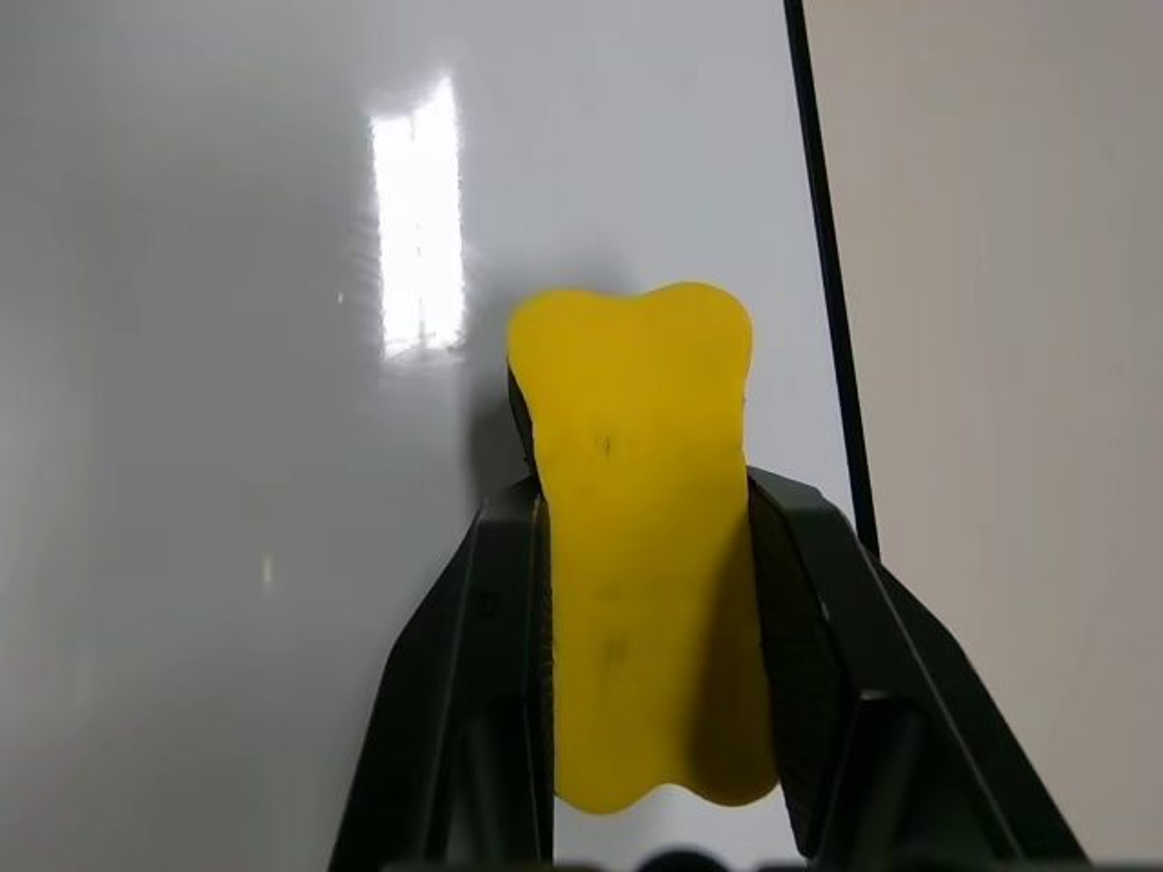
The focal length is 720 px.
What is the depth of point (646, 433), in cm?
9.0
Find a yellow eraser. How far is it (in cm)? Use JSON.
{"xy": [633, 564], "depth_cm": 8.6}
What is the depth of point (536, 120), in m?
0.133
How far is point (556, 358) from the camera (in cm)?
9.2
